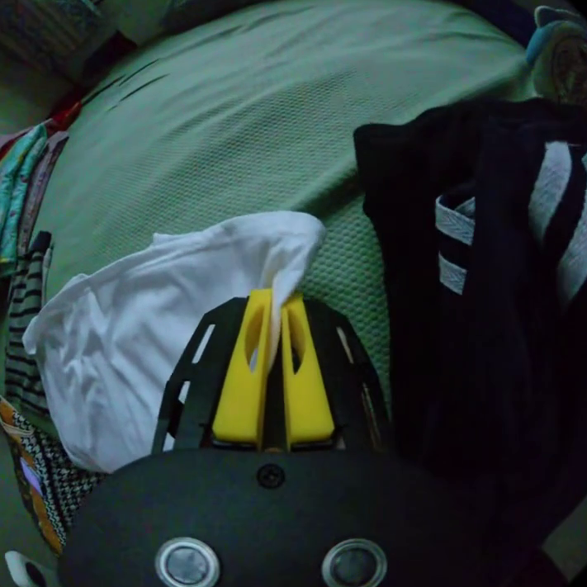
Is the spot at pixel (428, 221) more than 5 centimetres from where the picture was taken? Yes
Would the spot at pixel (371, 309) be farther from the viewpoint than the spot at pixel (232, 106)? No
Report the point-to-point distance between the spot at pixel (355, 299) and the spot at pixel (428, 221). I need it in cm. 10.0 centimetres
Which one is deeper in the image, the spot at pixel (214, 180) or the spot at pixel (355, 299)? The spot at pixel (214, 180)
The spot at pixel (80, 324) — depth? I need it in cm. 25.6 centimetres
Looking at this photo, what's the depth of the spot at pixel (237, 190)? I need it in cm. 24.9 centimetres
